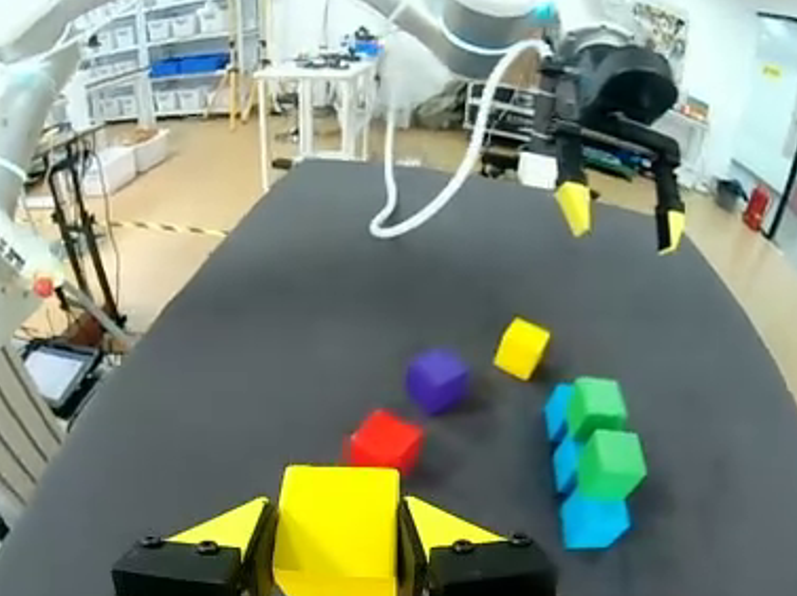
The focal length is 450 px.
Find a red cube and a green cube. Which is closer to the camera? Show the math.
Red cube: at (387, 440), depth ≈ 25.2 cm
Green cube: at (614, 468), depth ≈ 20.0 cm
Compare the depths: 20.0 < 25.2
Closer: green cube
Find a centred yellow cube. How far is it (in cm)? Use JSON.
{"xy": [523, 345], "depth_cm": 32.1}
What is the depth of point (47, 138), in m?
1.04
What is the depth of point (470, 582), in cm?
6.6
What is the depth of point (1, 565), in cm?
18.8
